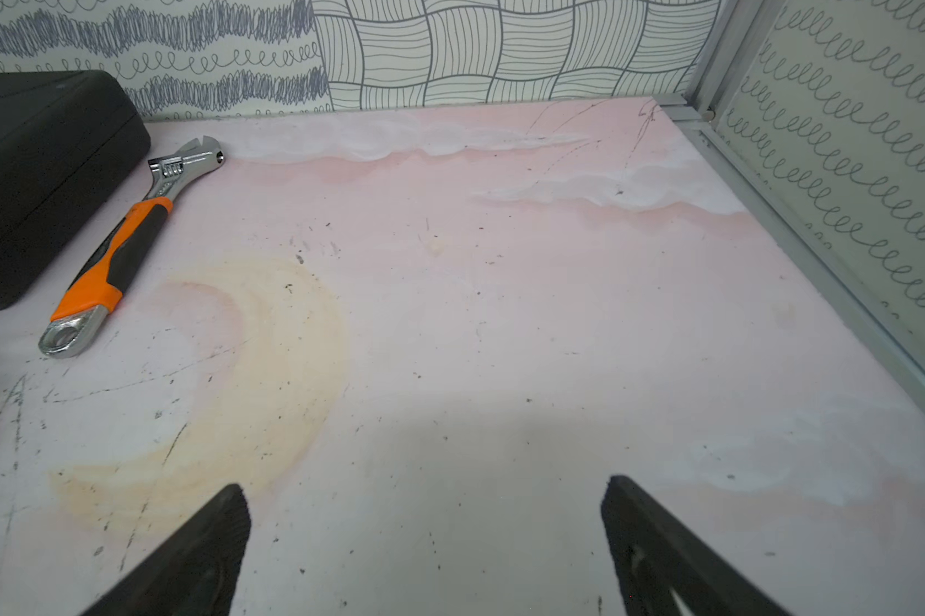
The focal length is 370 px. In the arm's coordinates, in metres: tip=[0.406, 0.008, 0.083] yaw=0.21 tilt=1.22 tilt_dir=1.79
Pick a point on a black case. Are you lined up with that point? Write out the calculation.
Black case: at (16, 147)
Where the gripper would land if lowered vertically: (427, 557)
Offset right in the picture ≈ -0.254 m
Offset up in the picture ≈ 0.188 m
Picture right, in the arm's axes = (cos(yaw), sin(yaw)) = (cos(0.21), sin(0.21)) = (0.978, 0.208)
Picture up, in the arm's axes = (-sin(yaw), cos(yaw)) = (-0.208, 0.978)
Move = offset right × picture right + offset up × picture up = -0.254 × (0.978, 0.208) + 0.188 × (-0.208, 0.978) = (-0.288, 0.131) m
Target = tip + move = (0.406, 0.008) + (-0.288, 0.131) = (0.118, 0.139) m
Distance to move = √((-0.288)² + 0.131²) = 0.316 m
Lined up (within 0.02 m)? 0.316 ≥ 0.02, so no
